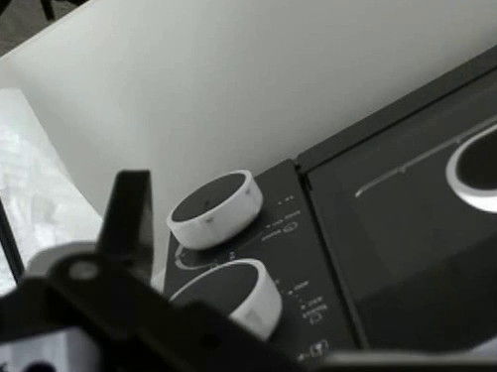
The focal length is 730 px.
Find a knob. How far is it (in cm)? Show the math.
Position in the image: (217, 208)
Edge pixels: (174, 235), (258, 188)
Apparent size = sqrt((258 - 174)^2 + (235 - 188)^2) = 96 px
Real size: about 4.1 cm
Distance = focal length * real size / apparent size = 730 * 4.1 / 96 = 31.2 cm
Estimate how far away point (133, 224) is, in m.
0.132
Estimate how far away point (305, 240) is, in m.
0.279
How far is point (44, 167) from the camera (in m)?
0.352
